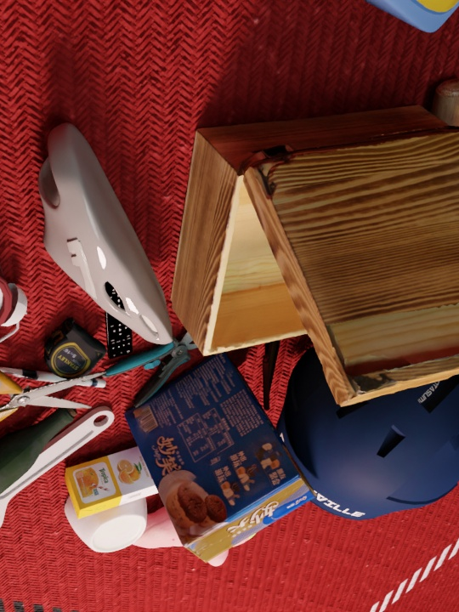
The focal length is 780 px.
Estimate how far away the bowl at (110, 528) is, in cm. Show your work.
Opposite edges: (65, 515), (147, 516)
Real size parallel to the image plane ≈ 11.4 cm
Size in pixels = √((147 - 65)² + (516 - 515)²) = 82 px
Depth = focal length × real size / size in pixels = 780 × 11.4 / 82 = 108.4 cm
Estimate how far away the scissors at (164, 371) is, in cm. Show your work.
Opposite edges: (132, 405), (197, 346)
Real size parallel to the image plane ≈ 10.7 cm
Size in pixels = √((197 - 132)² + (405 - 346)²) = 88 px
Depth = focal length × real size / size in pixels = 780 × 10.7 / 88 = 94.8 cm
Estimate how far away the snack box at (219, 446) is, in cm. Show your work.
Opposite edges: (168, 383), (255, 532)
Real size parallel to the image plane ≈ 20.9 cm
Size in pixels = √((255 - 168)² + (532 - 383)²) = 173 px
Depth = focal length × real size / size in pixels = 780 × 20.9 / 173 = 94.2 cm
